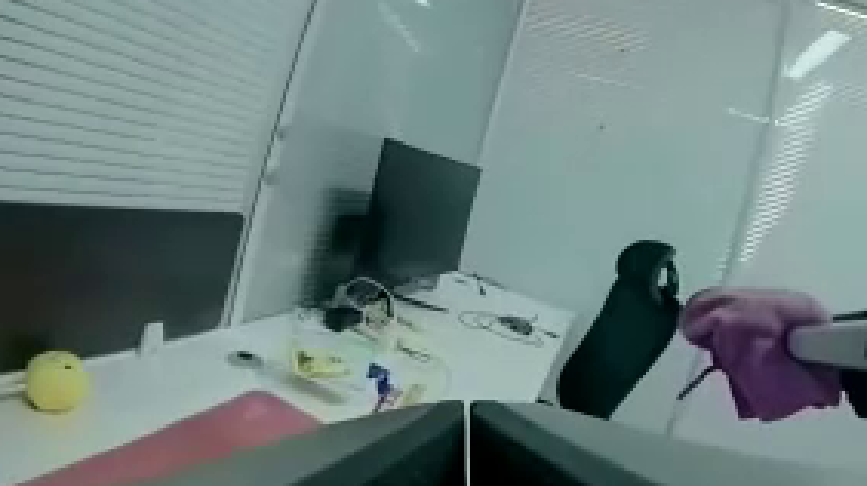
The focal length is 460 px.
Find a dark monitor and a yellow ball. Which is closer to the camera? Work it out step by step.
Dark monitor: pixel (425, 195), depth ≈ 122.6 cm
Yellow ball: pixel (56, 373), depth ≈ 43.2 cm
Depths: 43.2 < 122.6
Closer: yellow ball
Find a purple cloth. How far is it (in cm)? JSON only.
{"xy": [739, 324], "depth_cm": 32.3}
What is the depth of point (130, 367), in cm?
59.4
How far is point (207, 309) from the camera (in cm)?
76.9
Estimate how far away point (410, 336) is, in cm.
112.7
